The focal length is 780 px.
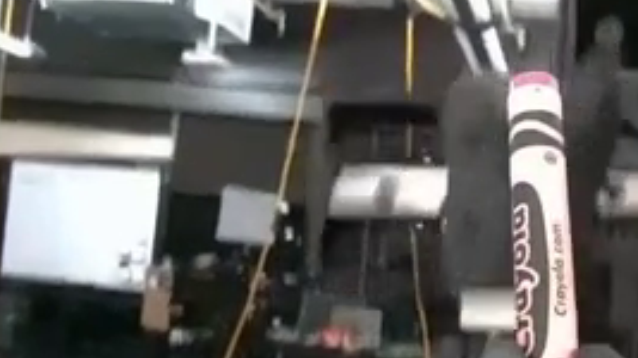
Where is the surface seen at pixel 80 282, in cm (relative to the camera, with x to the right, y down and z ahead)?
(-130.4, 59.6, 465.6)

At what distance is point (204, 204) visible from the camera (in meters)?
4.48

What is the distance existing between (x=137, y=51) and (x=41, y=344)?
5.903ft

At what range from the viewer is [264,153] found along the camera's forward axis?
4.60 m

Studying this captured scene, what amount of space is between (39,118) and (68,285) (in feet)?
3.23

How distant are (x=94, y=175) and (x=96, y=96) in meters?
0.47

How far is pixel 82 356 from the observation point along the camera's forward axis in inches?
188.92

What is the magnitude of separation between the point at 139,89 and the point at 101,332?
56.42 inches

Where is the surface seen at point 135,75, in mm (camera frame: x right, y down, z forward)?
(-1021, -585, 4846)

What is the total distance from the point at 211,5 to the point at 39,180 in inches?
56.21

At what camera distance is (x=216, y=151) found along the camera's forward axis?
465.9 cm

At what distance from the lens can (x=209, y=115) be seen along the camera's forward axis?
471.9 centimetres

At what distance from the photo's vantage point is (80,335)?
481.7 cm

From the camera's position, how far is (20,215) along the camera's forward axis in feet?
15.68

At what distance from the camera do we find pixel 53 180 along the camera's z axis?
15.699ft

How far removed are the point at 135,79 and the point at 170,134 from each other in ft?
1.29

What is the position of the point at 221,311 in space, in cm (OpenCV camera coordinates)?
(-49.6, 70.4, 422.0)

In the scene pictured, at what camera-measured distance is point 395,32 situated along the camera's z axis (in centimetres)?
463.5
